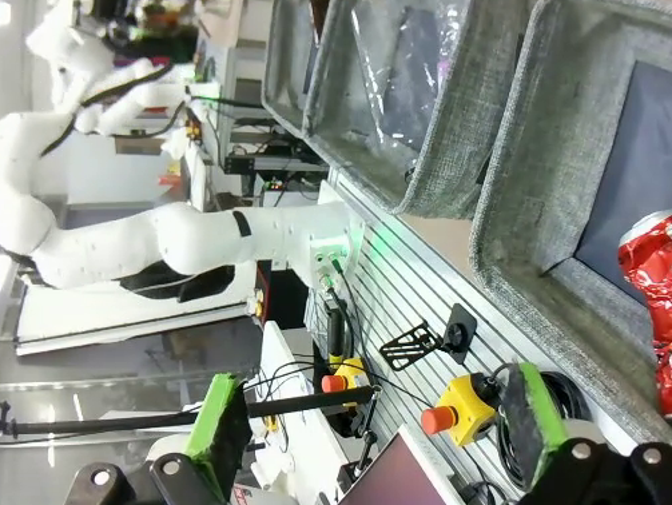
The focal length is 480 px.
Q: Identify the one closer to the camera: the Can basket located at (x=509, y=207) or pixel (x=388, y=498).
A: Can basket located at (x=509, y=207)
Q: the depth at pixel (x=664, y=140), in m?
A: 0.271
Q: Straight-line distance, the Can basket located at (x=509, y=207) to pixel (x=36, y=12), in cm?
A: 529.4
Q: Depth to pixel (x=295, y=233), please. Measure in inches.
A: 39.0
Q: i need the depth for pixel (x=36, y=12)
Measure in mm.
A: 3841
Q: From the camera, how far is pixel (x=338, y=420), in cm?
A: 105.3
